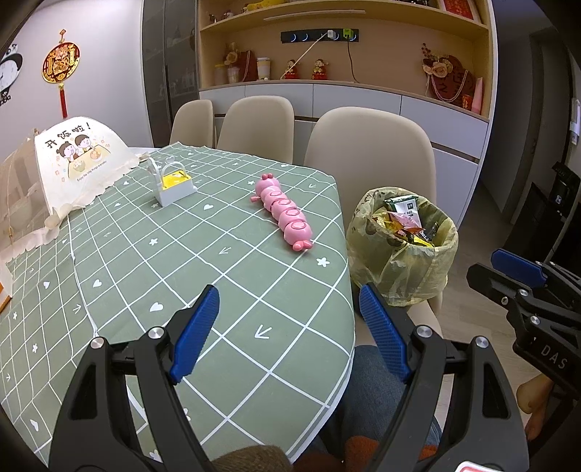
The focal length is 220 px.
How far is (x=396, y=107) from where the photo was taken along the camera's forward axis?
30.19 inches

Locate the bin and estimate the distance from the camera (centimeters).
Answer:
(403, 246), 34.2 centimeters

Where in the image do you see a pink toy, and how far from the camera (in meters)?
[287, 214], 0.261 meters

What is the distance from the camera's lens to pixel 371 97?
79.5 cm

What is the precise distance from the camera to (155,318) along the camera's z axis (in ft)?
0.559

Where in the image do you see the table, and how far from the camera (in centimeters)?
(109, 254), 23.2 centimeters

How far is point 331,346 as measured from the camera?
0.162 metres

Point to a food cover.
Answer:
(72, 152)

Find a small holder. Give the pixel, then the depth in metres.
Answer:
(174,184), 0.324 metres

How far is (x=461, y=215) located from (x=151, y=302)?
1.198 meters

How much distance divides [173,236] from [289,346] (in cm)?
20.5

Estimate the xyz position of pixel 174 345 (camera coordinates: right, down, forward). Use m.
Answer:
(-0.042, 0.040, 0.066)

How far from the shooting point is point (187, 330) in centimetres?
7.6

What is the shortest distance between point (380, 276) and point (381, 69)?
3.719 ft

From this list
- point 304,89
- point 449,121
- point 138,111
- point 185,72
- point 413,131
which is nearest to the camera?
point 413,131

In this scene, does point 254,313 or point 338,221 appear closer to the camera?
point 254,313

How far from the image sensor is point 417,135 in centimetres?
52.4

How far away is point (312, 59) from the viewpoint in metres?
1.012

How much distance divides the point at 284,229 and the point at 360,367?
29.1 cm

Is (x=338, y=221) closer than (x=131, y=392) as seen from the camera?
No

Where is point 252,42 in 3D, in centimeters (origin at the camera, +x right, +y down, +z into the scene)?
(-25.6, -131.8, 107.3)

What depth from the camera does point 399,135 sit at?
0.536 metres
